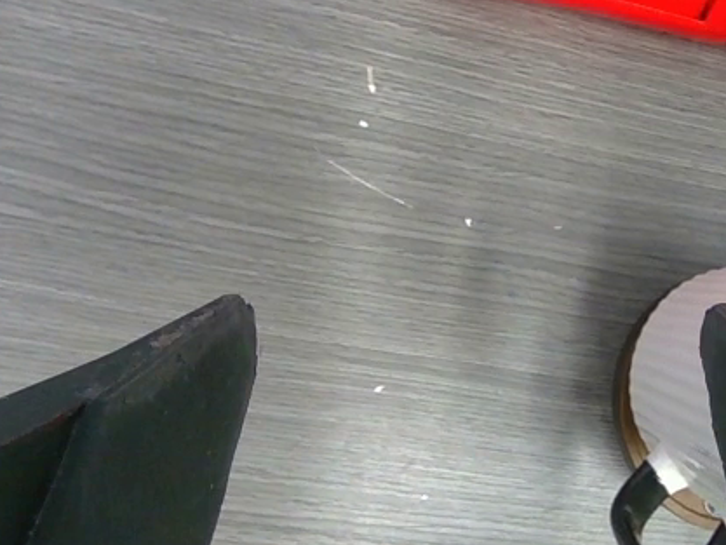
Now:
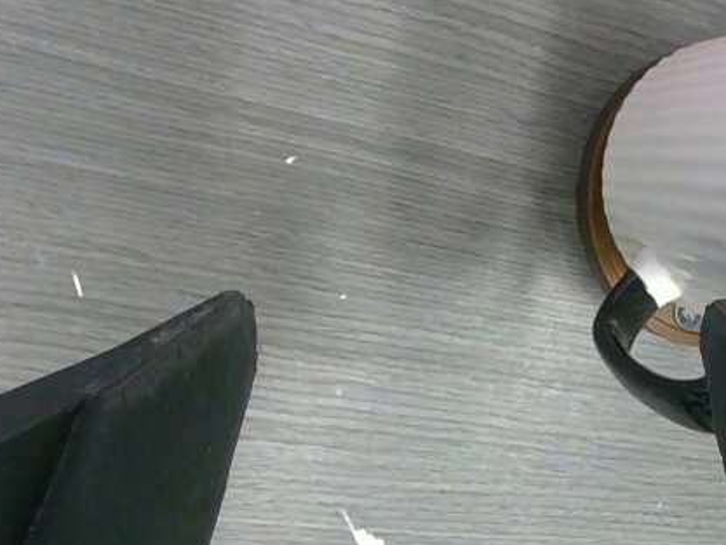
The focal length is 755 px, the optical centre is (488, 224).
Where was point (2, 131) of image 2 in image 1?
hidden
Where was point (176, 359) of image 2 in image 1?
on the gripper
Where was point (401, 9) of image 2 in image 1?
[461, 261]
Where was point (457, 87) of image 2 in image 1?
[509, 318]
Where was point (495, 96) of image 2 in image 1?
[541, 322]
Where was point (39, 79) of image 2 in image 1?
hidden
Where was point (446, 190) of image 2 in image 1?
[505, 403]
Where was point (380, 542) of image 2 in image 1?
out of view
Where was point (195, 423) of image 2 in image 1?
on the gripper
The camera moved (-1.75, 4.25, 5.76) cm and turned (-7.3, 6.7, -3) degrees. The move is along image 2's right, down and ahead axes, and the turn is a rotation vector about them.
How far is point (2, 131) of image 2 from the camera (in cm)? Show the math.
In image 1: hidden, so can't triangulate
Depth ≈ 20.3 cm
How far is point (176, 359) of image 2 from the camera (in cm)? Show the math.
In image 1: it moves with the camera, so can't triangulate
Depth ≈ 11.2 cm
